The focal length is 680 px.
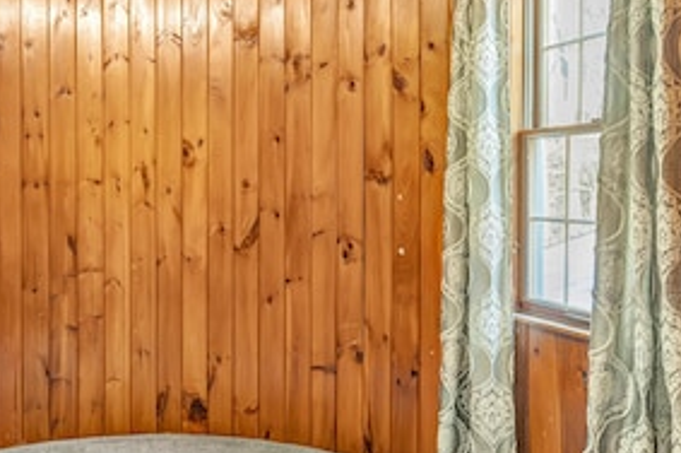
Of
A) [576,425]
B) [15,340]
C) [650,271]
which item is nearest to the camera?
[650,271]

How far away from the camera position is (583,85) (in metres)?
2.61

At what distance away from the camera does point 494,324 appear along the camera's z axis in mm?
2632

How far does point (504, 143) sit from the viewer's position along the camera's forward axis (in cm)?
266

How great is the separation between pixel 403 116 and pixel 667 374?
1471 mm

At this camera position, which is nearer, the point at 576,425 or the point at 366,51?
the point at 576,425

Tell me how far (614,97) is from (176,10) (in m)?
2.02

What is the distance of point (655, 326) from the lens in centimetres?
205

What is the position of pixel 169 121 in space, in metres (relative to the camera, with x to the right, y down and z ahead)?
(-0.85, -0.52, 3.27)

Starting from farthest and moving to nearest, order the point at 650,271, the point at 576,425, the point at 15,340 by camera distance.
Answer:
the point at 15,340, the point at 576,425, the point at 650,271

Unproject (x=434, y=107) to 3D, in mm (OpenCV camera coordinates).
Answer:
(347, -487, 2963)

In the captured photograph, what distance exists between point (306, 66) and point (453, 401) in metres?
1.60

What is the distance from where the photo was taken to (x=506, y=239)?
2.65 m

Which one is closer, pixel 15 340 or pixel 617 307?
pixel 617 307

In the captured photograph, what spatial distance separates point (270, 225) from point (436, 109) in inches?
36.2

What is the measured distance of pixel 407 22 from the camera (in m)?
3.03

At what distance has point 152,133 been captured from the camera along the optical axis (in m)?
3.26

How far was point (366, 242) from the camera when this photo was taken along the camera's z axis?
3.16 meters

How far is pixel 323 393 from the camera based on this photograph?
10.7 feet

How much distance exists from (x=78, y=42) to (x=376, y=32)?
1.39 m

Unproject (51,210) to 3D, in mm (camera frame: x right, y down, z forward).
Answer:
(-1386, -77, 3066)

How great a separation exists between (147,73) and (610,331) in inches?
88.9

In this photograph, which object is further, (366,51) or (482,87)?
(366,51)
